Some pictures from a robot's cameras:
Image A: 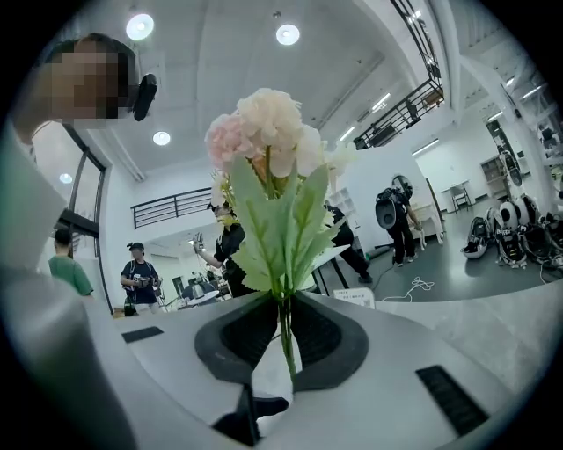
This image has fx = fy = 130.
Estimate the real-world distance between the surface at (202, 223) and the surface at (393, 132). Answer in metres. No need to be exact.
6.9
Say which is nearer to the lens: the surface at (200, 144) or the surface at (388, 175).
surface at (388, 175)
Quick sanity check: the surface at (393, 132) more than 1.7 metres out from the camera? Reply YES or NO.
YES
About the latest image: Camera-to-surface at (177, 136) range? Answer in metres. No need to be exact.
3.5
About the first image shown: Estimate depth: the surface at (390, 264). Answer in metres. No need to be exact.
2.0
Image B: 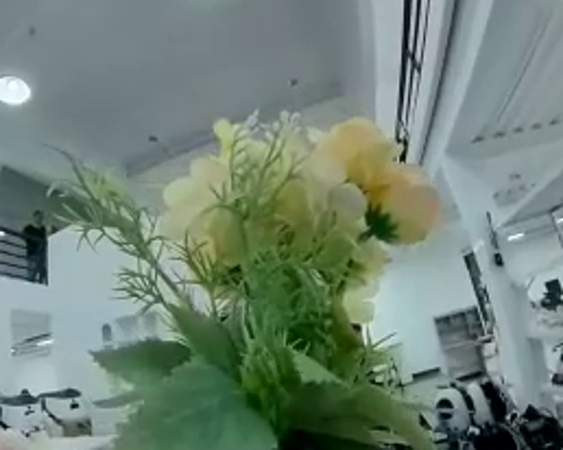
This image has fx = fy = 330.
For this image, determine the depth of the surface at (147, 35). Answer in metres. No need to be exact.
4.6
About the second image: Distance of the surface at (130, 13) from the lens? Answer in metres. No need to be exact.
4.2
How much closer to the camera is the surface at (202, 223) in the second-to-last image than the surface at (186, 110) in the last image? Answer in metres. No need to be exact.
2.5
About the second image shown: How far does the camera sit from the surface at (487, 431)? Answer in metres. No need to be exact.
1.8
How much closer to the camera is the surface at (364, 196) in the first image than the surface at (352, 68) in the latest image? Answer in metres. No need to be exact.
3.1
